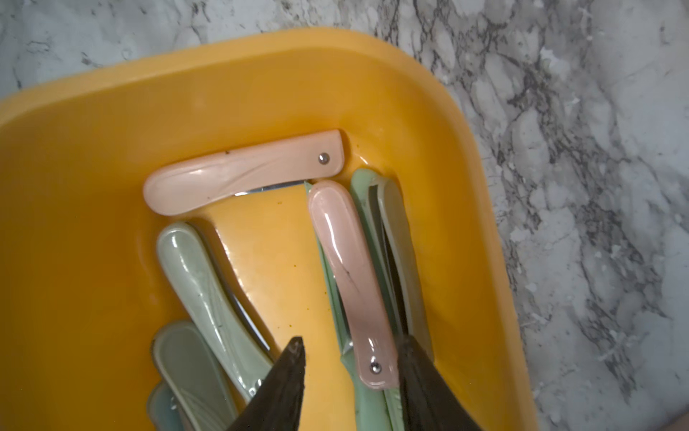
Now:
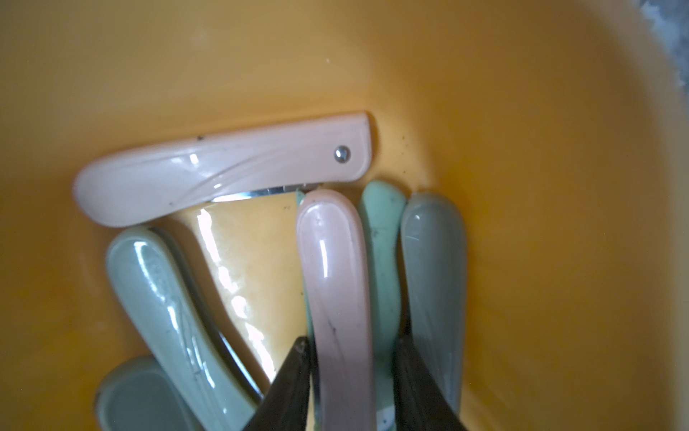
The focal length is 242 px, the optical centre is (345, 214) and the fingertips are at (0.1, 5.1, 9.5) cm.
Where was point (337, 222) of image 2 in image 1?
[335, 200]
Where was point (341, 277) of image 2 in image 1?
[345, 236]
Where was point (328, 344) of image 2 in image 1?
[346, 283]
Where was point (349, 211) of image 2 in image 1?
[342, 191]
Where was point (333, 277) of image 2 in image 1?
[339, 237]
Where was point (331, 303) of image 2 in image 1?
[342, 255]
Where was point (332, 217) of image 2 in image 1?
[331, 197]
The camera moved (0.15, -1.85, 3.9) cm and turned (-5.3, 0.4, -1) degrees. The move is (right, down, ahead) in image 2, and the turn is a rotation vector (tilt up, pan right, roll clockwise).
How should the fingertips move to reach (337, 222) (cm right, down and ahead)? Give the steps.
In image 1: (335, 200)
Lens distortion: small
Corrected for the turn = (335, 200) rotated by (5.3, -0.4, 1) degrees = (334, 177)
Parallax in y = 177 - 222 = -45 px
Pixels from centre = 177 - 214 = -37 px
Depth = (focal length * move down - pixels from centre * move ahead) / parallax = (242 * (-1.85) - (-37) * 3.9) / (-45) = (-447.7 - (-144.3)) / (-45) = -303.4 / (-45) = 6.7 cm
Right of the camera = (x - centre x) * depth / focal length = (337 - 345) * 6.7 / 242 = -0.2 cm
Down from the camera = (y - centre y) * depth / focal length = (222 - 214) * 6.7 / 242 = 0.2 cm
Offset = (right, down, depth) - fingertips = (-0.2, 0.2, 6.7) - (0.1, 5.1, 9.5) = (-0.3, -4.9, -2.8) cm
Between the fingers? no
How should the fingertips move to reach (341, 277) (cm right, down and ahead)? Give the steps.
In image 1: (345, 236)
Lens distortion: small
Corrected for the turn = (345, 236) rotated by (5.3, -0.4, 1) degrees = (343, 214)
Parallax in y = 214 - 277 = -63 px
Pixels from centre = 214 - 214 = 0 px
Depth = (focal length * move down - pixels from centre * move ahead) / parallax = (242 * (-1.85) - 0 * 3.9) / (-63) = (-447.7 - 0) / (-63) = -447.7 / (-63) = 7.1 cm
Right of the camera ≈ -0.1 cm
Down from the camera ≈ 1.7 cm
Offset = (right, down, depth) - fingertips = (-0.1, 1.7, 7.1) - (0.1, 5.1, 9.5) = (-0.2, -3.4, -2.4) cm
Between the fingers? no
